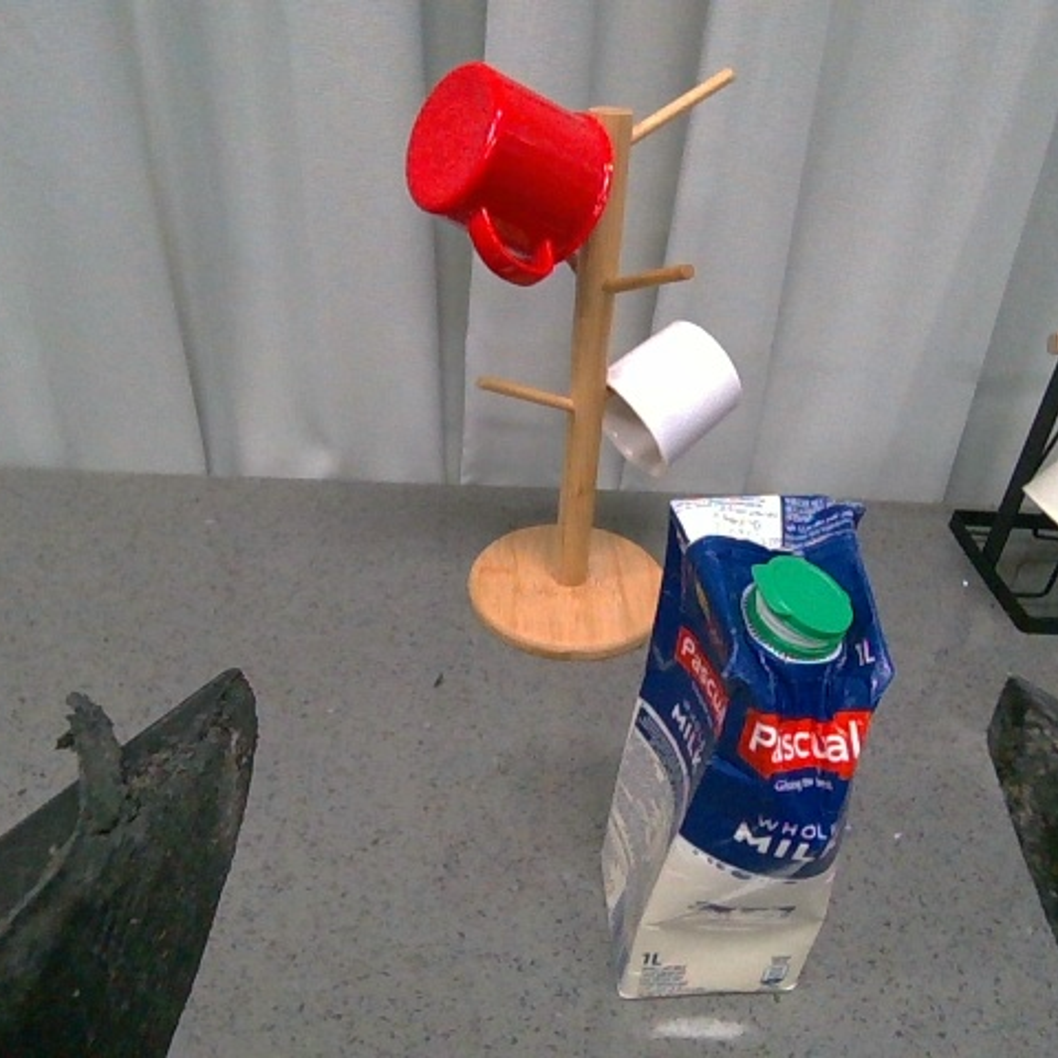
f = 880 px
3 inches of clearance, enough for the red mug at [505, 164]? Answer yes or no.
no
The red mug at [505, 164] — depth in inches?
15
